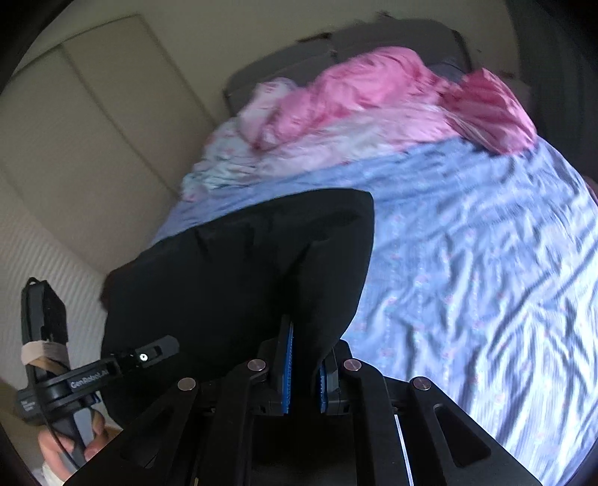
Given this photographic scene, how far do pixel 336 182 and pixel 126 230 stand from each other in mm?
1435

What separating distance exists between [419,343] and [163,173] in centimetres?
188.9

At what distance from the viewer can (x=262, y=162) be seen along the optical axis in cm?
70.3

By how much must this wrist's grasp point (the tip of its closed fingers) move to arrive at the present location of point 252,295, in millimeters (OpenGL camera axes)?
(-41, 6, -51)

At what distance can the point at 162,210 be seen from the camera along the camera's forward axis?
4.869ft

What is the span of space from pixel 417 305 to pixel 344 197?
0.827 feet

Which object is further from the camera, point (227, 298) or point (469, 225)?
point (469, 225)

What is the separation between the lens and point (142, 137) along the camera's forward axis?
1249 millimetres

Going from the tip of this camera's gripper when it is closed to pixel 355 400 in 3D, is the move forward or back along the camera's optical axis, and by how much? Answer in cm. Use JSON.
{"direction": "back", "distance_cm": 6.4}

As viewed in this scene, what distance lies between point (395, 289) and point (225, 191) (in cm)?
66.9

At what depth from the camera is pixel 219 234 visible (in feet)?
0.64

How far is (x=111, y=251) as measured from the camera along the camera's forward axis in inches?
43.55

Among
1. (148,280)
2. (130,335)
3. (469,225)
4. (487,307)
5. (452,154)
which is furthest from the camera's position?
(452,154)

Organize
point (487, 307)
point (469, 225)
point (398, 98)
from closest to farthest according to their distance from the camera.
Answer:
point (487, 307) < point (469, 225) < point (398, 98)

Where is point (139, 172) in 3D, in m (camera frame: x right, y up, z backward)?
(-1.174, 0.614, -1.271)

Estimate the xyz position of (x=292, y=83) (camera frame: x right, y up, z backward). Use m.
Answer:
(-0.055, 0.938, -0.988)

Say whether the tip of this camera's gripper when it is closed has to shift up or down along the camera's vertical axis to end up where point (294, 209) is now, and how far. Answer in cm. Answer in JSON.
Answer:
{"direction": "up", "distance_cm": 7.5}

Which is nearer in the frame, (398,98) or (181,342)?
(181,342)

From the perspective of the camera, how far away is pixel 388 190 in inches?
17.67

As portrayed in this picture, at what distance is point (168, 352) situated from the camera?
0.17 metres

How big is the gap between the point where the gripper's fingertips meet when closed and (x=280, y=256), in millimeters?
63

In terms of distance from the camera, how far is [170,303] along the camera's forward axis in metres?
0.19

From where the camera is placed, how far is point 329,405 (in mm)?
66

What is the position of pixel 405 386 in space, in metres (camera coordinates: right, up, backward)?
(0.038, -0.047, -0.068)

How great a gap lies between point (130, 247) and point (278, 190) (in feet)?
4.18

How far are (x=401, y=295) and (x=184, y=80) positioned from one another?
246.5cm

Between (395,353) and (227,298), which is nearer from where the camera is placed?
(227,298)
